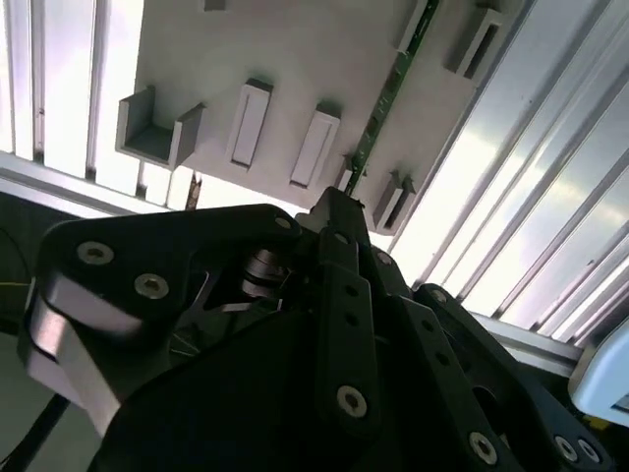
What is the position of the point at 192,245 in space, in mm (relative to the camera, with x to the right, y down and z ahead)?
(-28, 3, 89)

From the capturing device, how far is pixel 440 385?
0.249 ft

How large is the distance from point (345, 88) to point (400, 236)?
124 mm

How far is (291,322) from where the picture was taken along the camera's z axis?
8.7 cm

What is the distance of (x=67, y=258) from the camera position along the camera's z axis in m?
0.07

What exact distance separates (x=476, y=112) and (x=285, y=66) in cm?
12.9

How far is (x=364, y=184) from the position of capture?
282 mm

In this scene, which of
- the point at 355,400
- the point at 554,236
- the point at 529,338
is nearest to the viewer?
the point at 355,400

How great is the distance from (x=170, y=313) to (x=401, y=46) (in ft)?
0.66

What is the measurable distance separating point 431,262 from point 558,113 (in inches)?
5.50

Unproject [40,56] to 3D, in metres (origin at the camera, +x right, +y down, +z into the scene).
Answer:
(-0.182, -0.118, 0.258)

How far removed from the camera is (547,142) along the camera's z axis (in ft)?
0.87

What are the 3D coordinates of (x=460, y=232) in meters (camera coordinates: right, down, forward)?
(0.116, 0.000, 0.307)

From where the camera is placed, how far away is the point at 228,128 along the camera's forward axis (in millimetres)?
267

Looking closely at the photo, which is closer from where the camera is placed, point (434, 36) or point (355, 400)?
point (355, 400)

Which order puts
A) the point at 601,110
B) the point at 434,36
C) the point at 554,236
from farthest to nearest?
1. the point at 554,236
2. the point at 601,110
3. the point at 434,36

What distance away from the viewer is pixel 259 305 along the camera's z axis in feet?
0.36

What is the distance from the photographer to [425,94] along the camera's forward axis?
9.81 inches

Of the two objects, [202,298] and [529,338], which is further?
[529,338]

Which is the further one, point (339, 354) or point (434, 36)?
point (434, 36)

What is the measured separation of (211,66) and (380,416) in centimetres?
24.0

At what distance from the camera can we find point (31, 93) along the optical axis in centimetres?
27.0

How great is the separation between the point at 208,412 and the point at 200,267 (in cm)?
4.0
